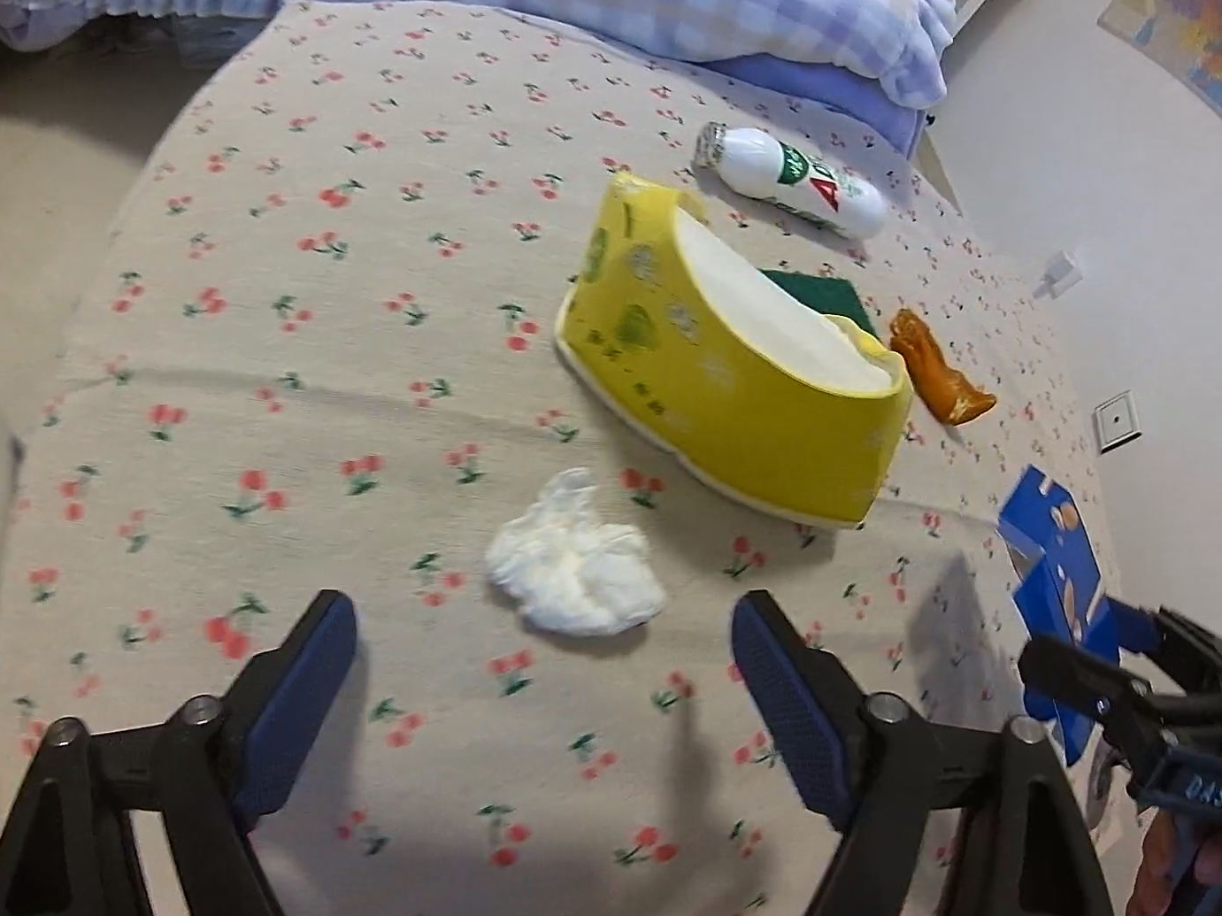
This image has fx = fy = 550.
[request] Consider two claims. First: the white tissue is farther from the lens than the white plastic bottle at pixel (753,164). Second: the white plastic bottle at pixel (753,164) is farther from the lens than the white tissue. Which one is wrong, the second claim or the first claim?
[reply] The first claim.
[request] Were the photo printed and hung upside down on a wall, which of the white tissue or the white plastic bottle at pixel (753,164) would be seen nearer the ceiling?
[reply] The white tissue.
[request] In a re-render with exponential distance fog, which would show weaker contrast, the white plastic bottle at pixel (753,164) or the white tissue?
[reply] The white plastic bottle.
